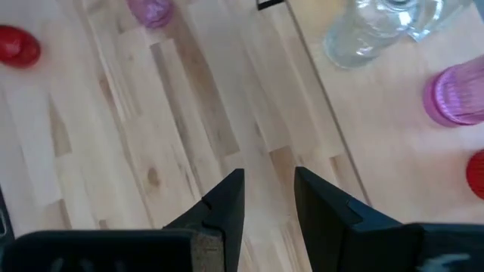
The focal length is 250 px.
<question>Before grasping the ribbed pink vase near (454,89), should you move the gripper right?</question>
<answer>Yes</answer>
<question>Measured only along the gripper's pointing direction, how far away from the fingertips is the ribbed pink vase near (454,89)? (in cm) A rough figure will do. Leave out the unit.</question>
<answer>14</answer>
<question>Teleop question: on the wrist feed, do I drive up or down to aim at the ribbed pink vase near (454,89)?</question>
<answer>up</answer>
